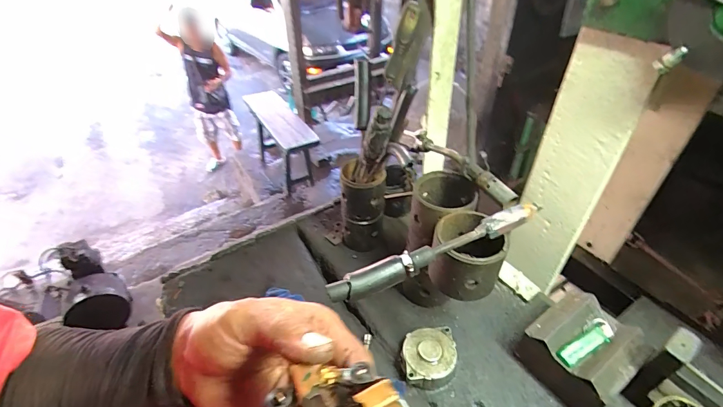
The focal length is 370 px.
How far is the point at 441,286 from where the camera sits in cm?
47.7

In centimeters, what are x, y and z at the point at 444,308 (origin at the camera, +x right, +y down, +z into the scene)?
(14.4, 18.2, 64.1)

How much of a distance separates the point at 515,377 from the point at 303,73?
2467 millimetres

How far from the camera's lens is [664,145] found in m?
0.789

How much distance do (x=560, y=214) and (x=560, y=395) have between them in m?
0.330

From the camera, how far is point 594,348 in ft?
1.628

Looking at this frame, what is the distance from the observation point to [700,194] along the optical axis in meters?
1.752

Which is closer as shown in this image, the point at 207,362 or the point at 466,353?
the point at 207,362

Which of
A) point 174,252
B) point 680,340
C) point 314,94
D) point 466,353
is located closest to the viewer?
point 680,340

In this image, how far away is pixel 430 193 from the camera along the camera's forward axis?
0.580m

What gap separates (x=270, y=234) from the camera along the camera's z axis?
0.790 metres

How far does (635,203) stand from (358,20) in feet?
6.777

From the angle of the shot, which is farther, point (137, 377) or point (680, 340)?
point (680, 340)

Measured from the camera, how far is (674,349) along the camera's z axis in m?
0.429

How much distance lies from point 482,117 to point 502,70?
1.081 ft

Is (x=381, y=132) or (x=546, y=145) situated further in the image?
(x=546, y=145)

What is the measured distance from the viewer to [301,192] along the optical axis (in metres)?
2.809

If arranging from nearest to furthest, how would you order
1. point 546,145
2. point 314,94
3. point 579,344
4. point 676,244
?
1. point 579,344
2. point 546,145
3. point 676,244
4. point 314,94

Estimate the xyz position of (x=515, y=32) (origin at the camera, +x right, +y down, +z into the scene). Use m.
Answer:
(0.758, -0.844, 1.831)

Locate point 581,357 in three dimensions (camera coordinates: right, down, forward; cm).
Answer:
(29.0, 20.4, 49.0)

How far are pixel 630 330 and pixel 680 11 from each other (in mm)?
404

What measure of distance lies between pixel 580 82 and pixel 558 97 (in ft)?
0.141

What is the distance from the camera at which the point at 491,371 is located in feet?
1.832
